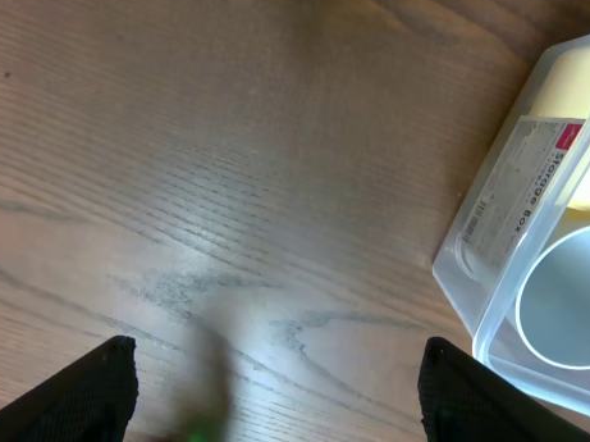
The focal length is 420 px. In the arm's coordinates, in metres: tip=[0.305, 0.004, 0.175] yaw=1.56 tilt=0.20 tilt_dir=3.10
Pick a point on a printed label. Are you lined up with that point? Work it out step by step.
Printed label: pixel (543, 136)
Where the gripper would land: (269, 192)
Error right in the picture ~ 0.139 m
Error up in the picture ~ 0.042 m
Picture right, in the arm's axes = (cos(yaw), sin(yaw)) = (cos(1.56), sin(1.56)) = (0.011, 1.000)
Picture up, in the arm's axes = (-sin(yaw), cos(yaw)) = (-1.000, 0.011)
Move = error right * picture right + error up * picture up = 0.139 * (0.011, 1.000) + 0.042 * (-1.000, 0.011) = (-0.040, 0.139) m
New position = tip + move = (0.305, 0.004) + (-0.040, 0.139) = (0.265, 0.143) m
Distance to move = sqrt((-0.040)**2 + 0.139**2) = 0.145 m
Lined up (within 0.02 m)? 0.145 >= 0.02, so no
